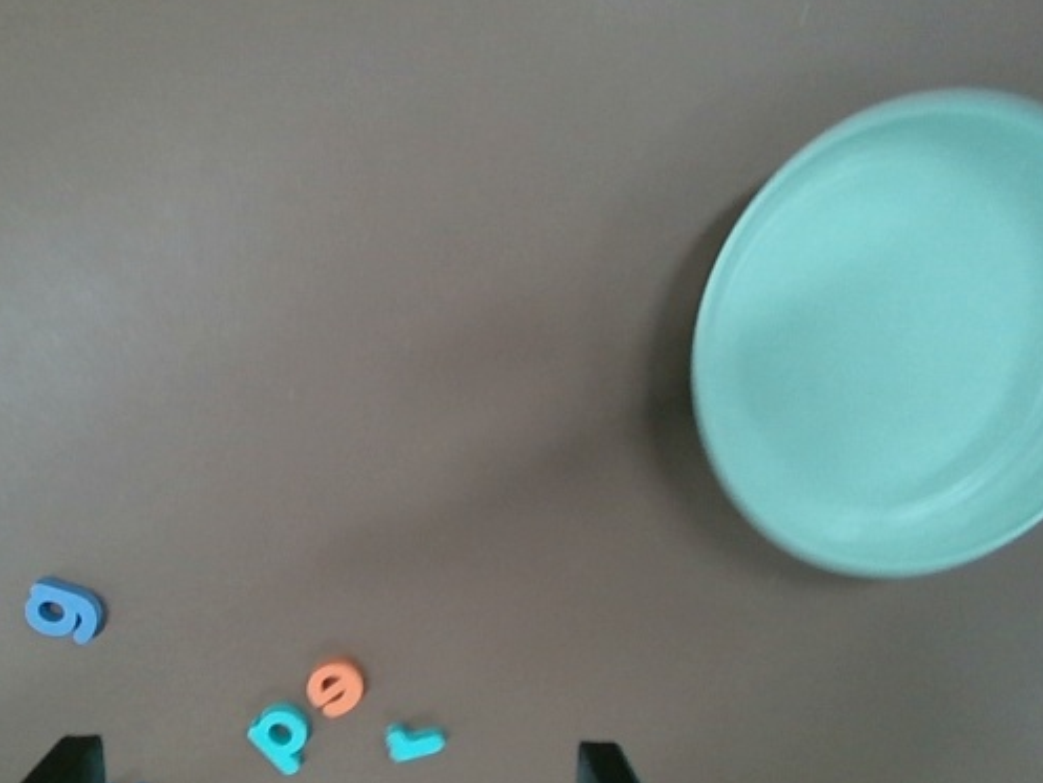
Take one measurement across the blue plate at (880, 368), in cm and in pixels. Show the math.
Real span ≈ 19.8 cm
Opposite edges: (880, 106), (880, 574)
Span in the image = 574 - 106 = 468 px
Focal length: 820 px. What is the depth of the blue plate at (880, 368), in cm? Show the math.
Distance from the camera = focal length * real span / span in the image = 820 * 19.8 / 468 = 34.7 cm
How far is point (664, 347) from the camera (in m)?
0.360
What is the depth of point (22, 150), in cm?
33.4
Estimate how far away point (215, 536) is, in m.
0.374
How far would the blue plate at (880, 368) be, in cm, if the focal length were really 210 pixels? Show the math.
Distance from the camera = focal length * real span / span in the image = 210 * 19.8 / 468 = 8.9 cm
